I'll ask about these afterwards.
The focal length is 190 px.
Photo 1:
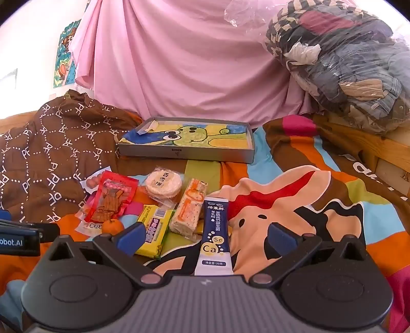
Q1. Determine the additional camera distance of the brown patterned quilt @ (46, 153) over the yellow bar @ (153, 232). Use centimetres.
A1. 9.9

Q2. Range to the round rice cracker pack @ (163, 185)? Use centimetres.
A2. 35.8

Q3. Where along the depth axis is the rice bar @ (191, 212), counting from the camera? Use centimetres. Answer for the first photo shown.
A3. 28.4

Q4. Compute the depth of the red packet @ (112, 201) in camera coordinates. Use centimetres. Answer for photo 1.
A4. 32.7

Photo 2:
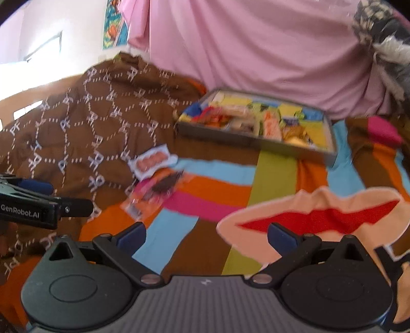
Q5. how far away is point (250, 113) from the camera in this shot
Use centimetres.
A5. 40.5

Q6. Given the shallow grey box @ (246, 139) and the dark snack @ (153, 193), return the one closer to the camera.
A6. dark snack

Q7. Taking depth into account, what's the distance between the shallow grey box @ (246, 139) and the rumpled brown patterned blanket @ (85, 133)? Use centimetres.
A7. 35.4

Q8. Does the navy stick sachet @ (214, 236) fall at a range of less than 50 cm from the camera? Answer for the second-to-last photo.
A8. Yes.

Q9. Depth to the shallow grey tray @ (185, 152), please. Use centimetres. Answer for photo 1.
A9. 44.0

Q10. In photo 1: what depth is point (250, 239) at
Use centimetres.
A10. 23.4

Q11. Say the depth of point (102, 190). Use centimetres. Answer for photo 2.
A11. 29.4

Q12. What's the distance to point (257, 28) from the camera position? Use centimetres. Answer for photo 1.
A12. 46.3

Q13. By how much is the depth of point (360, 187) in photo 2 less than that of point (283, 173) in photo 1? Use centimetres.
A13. 10.7

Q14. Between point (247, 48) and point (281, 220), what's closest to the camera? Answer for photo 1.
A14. point (281, 220)

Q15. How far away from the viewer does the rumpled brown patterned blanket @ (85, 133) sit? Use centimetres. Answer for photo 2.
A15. 35.8

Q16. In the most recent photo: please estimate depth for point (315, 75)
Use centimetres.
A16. 43.9

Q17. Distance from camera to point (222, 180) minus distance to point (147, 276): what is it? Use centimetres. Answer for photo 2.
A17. 27.3

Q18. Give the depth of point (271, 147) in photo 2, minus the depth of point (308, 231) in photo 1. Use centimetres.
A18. 14.2

